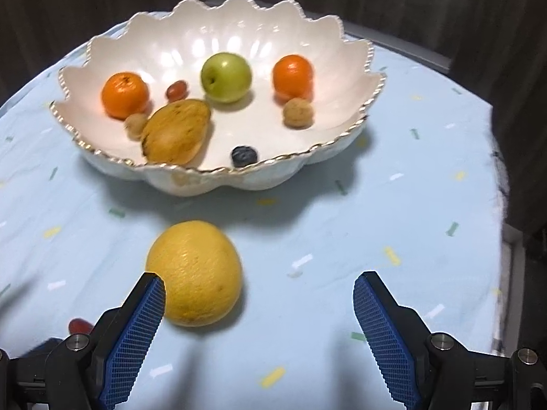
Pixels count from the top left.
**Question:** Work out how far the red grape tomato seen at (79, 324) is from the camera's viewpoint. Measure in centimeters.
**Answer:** 16.2 centimeters.

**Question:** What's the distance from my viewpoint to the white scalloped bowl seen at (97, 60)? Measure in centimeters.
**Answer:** 28.2 centimeters.

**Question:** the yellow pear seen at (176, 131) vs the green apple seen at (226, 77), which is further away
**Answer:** The green apple.

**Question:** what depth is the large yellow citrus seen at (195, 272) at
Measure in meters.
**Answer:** 0.151 meters.

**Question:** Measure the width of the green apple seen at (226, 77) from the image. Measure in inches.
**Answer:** 1.9 inches.

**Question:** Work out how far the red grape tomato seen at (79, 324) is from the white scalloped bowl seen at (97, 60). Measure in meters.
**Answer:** 0.252 meters.

